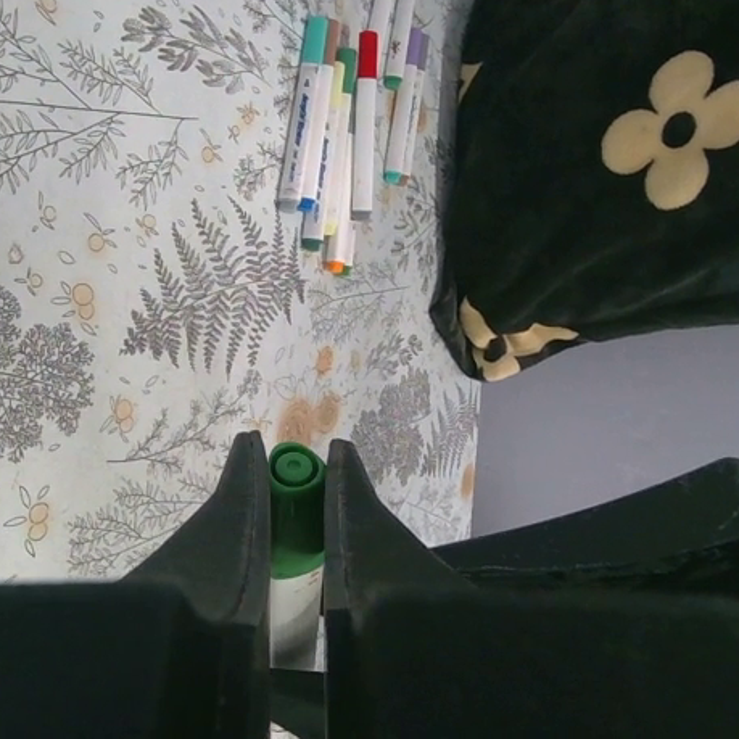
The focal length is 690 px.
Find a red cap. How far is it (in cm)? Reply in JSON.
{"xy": [369, 34], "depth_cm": 45.1}
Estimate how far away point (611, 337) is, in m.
0.64
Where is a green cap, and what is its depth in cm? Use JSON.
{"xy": [293, 464], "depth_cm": 12.5}
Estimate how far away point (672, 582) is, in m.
0.16
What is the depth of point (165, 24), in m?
0.33
